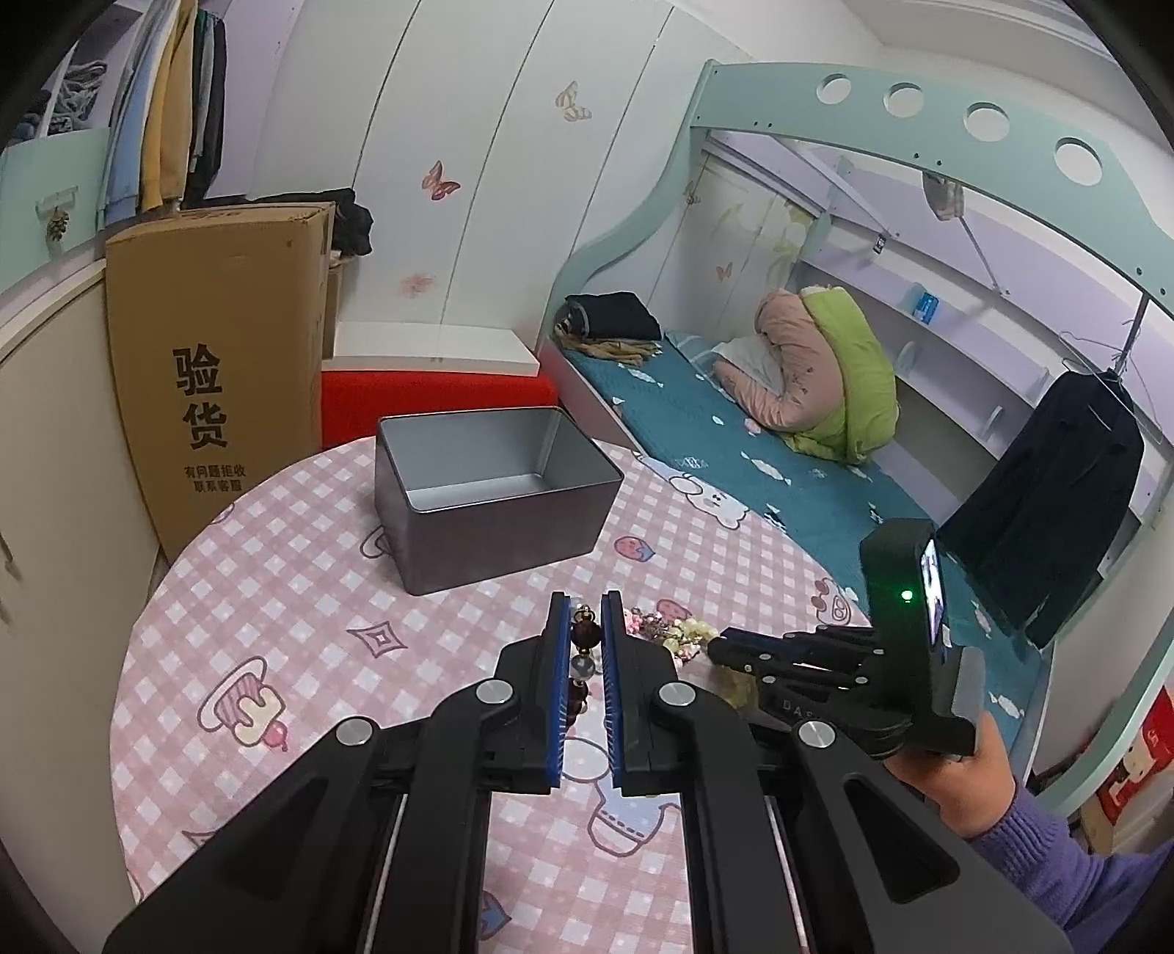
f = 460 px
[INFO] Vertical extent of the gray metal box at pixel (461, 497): 6.8 centimetres
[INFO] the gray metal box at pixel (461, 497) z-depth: 33.6 centimetres
